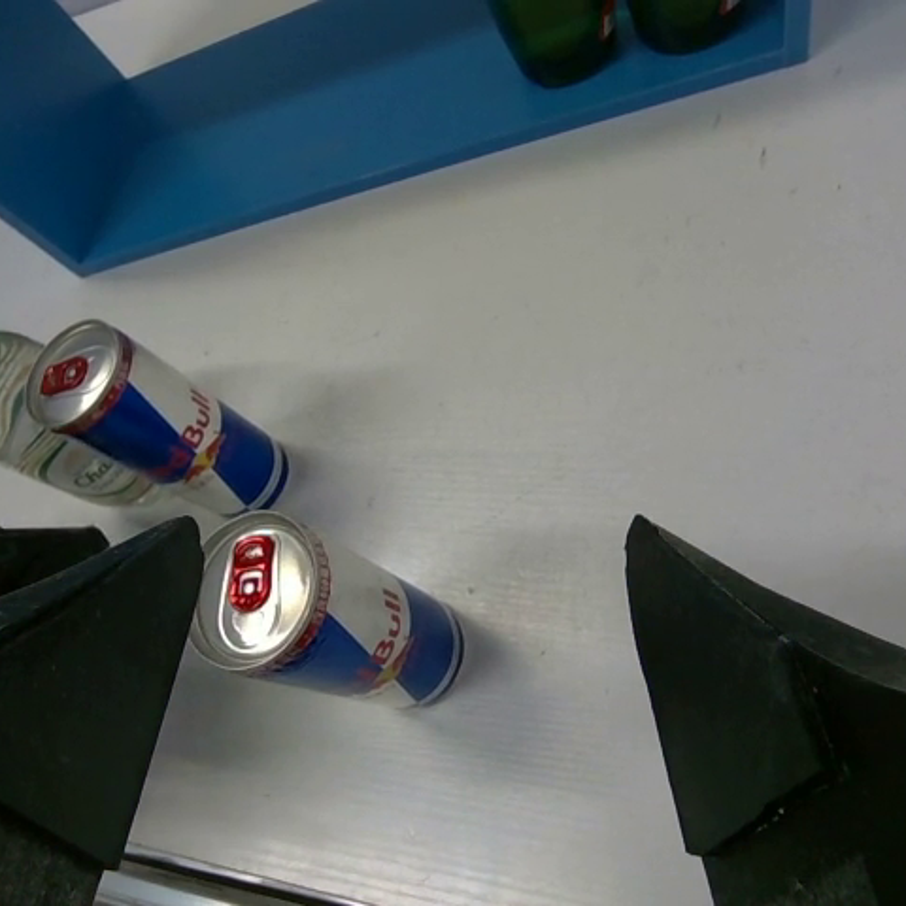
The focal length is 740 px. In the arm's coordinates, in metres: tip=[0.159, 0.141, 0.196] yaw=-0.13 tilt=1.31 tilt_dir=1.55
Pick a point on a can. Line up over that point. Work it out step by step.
Can: at (100, 387)
Where the gripper would land: (602, 665)
Offset right in the picture ≈ -0.170 m
Offset up in the picture ≈ 0.102 m
Picture right, in the arm's axes = (cos(yaw), sin(yaw)) = (cos(-0.13), sin(-0.13)) = (0.992, -0.130)
Picture up, in the arm's axes = (-sin(yaw), cos(yaw)) = (0.130, 0.992)
Move = offset right × picture right + offset up × picture up = -0.170 × (0.992, -0.130) + 0.102 × (0.130, 0.992) = (-0.155, 0.123) m
Goal = tip + move = (0.159, 0.141) + (-0.155, 0.123) = (0.004, 0.264) m
Length of the move = √((-0.155)² + 0.123²) = 0.198 m
Lined up already (within 0.02 m)? 0.198 ≥ 0.02, so no
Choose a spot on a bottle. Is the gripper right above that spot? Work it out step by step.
Bottle: at (561, 38)
Where the gripper would land: (602, 665)
Offset right in the picture ≈ 0.014 m (as if seen from straight overhead; perspective puts the point's pixel left of the landing spot)
Offset up in the picture ≈ 0.331 m
Picture right, in the arm's axes = (cos(yaw), sin(yaw)) = (cos(-0.13), sin(-0.13)) = (0.992, -0.130)
Picture up, in the arm's axes = (-sin(yaw), cos(yaw)) = (0.130, 0.992)
Move = offset right × picture right + offset up × picture up = 0.014 × (0.992, -0.130) + 0.331 × (0.130, 0.992) = (0.057, 0.327) m
Goal = tip + move = (0.159, 0.141) + (0.057, 0.327) = (0.216, 0.468) m
Length of the move = √(0.057² + 0.327²) = 0.332 m
Lined up (within 0.02 m)? 0.332 ≥ 0.02, so no
